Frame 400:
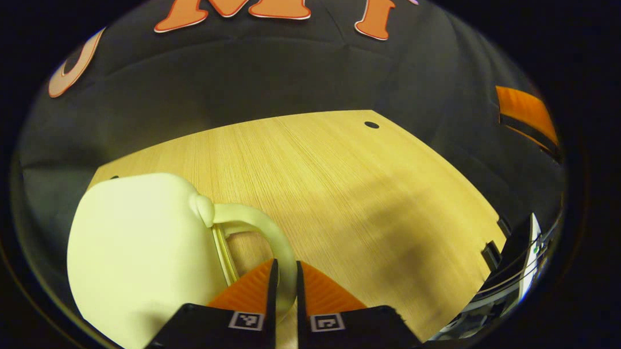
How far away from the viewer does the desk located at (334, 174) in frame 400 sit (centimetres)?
42.1cm.
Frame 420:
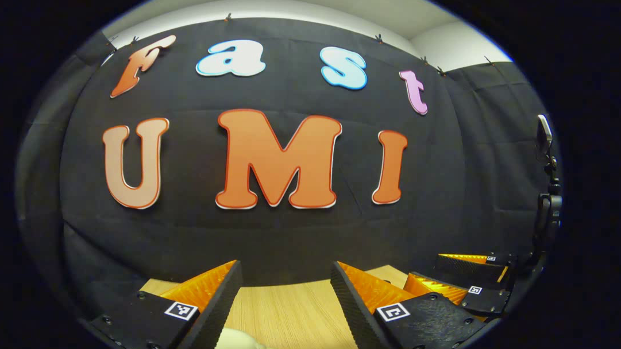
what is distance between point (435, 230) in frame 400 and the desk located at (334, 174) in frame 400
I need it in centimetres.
27.5cm.
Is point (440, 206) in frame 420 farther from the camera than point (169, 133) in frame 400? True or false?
True.
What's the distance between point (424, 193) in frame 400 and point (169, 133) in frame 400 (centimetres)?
71.9cm.
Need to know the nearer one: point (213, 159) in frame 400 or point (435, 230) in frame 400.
Point (435, 230) in frame 400.
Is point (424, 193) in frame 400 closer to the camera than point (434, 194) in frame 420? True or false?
True.
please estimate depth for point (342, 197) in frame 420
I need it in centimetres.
64.4cm.
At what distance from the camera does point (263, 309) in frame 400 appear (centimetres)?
6.8cm.
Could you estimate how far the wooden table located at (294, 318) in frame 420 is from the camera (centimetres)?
43.0cm.
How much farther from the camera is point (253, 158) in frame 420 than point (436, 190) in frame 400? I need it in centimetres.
10.6cm.
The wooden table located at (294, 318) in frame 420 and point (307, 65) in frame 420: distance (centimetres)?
100.9cm.
